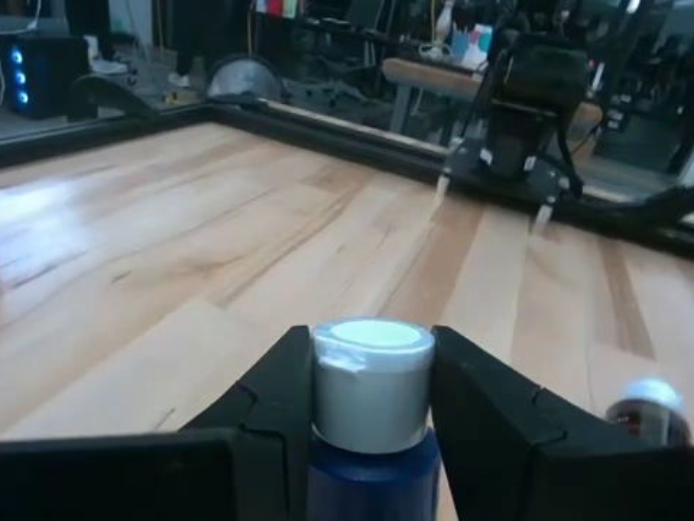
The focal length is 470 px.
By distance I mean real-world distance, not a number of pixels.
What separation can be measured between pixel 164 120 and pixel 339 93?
13.665ft

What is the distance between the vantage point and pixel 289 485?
2.72 inches

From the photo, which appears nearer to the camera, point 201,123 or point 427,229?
point 427,229

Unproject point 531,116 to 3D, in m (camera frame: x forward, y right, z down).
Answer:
(0.462, 0.181, -0.141)

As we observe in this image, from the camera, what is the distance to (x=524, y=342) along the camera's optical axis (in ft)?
0.934

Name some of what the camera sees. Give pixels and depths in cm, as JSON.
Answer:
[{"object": "white cap", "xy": [373, 378], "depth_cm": 9.0}]

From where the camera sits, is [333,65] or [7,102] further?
[333,65]

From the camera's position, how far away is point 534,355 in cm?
27.4

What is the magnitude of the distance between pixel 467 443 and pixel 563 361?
217mm

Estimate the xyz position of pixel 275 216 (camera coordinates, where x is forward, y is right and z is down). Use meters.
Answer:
(0.378, -0.058, -0.035)

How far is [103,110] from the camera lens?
0.507 metres

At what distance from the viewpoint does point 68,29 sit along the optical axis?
3.430m

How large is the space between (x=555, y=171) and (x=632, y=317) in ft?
0.744

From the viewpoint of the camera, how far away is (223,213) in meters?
0.366

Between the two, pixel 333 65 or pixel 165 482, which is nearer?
pixel 165 482

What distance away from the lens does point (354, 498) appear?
3.50 inches

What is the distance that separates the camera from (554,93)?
0.438 metres

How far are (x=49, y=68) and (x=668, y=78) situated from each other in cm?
338.8
